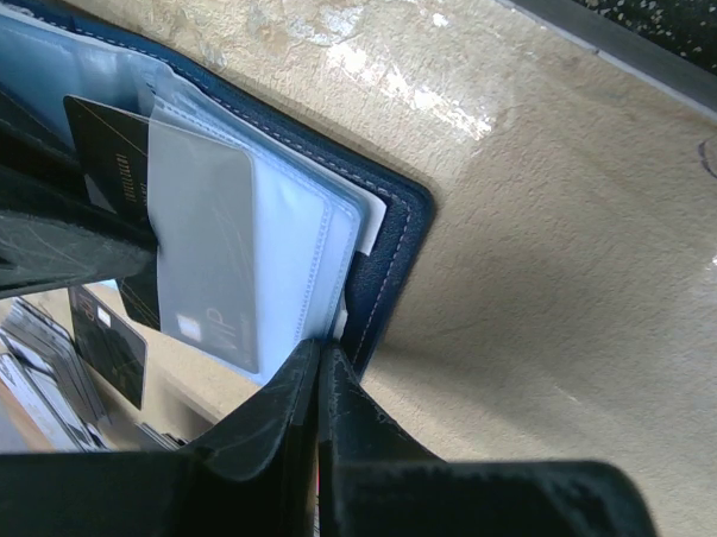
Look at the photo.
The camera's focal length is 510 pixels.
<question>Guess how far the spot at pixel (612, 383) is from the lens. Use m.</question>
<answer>0.108 m</answer>
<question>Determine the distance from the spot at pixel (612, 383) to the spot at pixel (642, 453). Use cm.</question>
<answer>2.0 cm</answer>
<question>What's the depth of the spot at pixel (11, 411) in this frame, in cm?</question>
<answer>49.3 cm</answer>
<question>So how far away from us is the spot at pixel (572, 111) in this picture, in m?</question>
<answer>0.083 m</answer>
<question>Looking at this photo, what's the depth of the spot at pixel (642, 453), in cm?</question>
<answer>11.4 cm</answer>
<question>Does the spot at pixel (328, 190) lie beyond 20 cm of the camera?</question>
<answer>no</answer>
